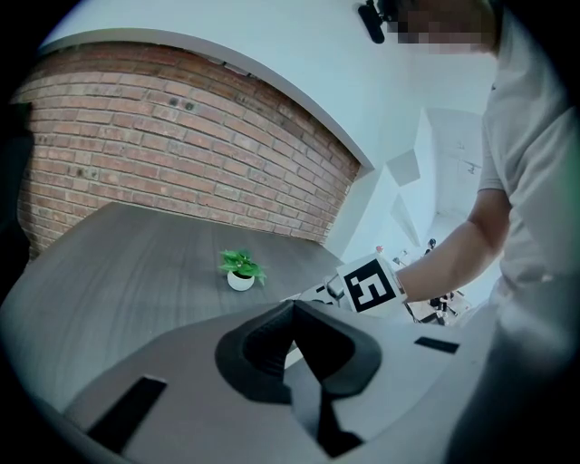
- whats closer to the camera the surface at (199,121) or the surface at (314,237)
- The surface at (199,121).
- Straight-line distance, the surface at (179,207) to the surface at (199,121)?
- 0.370 m.
- Say whether the surface at (328,199) is located less than 1.7 m from the camera that shot this.
- Yes.
- How far from the camera would you say the surface at (179,207) is?
- 0.497 m.
- How far is the surface at (383,193) from me, looking through this camera?
- 0.895 m.
- Estimate how far from the lens the surface at (221,320) is.
- 0.067 m.
- Guess how far the surface at (200,185) is from the lens.
- 0.508 m.
